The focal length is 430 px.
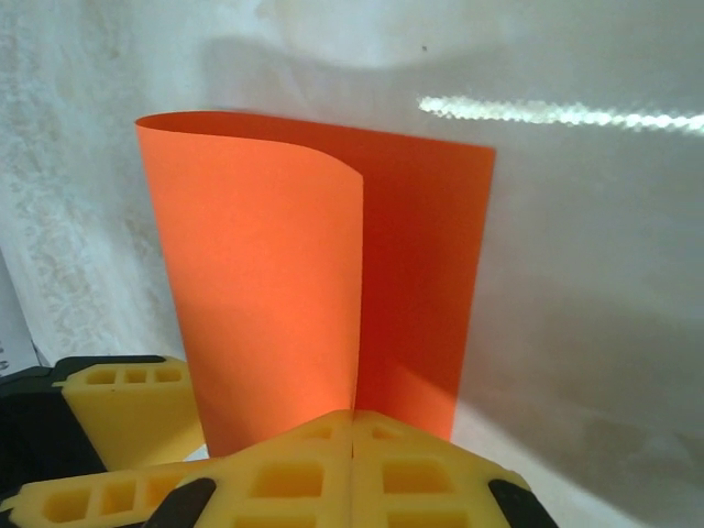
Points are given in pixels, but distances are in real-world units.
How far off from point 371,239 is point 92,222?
20.9cm

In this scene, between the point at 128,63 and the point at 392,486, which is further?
the point at 128,63

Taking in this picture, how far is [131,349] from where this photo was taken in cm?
26.5

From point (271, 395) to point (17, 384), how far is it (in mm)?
93

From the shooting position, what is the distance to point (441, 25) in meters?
0.07

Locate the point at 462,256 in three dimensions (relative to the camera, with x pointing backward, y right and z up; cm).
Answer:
(-8.6, 2.2, 0.2)

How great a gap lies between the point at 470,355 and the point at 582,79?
56 millimetres

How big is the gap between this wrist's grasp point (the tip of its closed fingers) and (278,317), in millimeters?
37

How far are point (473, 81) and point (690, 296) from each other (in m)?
0.05

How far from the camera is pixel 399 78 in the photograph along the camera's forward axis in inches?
3.28

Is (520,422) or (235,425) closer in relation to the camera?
(520,422)

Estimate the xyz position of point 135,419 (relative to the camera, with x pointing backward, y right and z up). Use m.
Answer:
(-0.155, -0.078, -0.054)

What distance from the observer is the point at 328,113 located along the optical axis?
98 millimetres

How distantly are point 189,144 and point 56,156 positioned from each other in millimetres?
192

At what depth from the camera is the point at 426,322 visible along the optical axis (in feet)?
0.31

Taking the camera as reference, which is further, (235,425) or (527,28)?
(235,425)

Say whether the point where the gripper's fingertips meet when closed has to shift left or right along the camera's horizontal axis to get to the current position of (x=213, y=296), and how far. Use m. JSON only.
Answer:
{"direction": "left", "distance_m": 0.041}

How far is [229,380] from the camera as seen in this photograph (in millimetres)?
134

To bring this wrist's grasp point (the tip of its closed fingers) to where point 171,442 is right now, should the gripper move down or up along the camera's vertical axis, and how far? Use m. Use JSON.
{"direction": "down", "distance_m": 0.031}

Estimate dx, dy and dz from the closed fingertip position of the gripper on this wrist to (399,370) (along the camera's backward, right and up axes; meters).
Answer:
(-0.011, 0.011, 0.011)

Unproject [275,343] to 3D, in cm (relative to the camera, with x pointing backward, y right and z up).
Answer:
(-11.8, -2.1, -2.0)

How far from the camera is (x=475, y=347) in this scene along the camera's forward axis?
0.09 metres

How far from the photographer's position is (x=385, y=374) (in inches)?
4.19

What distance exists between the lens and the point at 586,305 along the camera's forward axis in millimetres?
73

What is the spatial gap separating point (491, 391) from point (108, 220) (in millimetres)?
209

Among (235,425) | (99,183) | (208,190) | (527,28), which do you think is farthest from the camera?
(99,183)

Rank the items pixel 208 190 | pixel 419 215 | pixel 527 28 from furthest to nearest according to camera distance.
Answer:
pixel 208 190 → pixel 419 215 → pixel 527 28
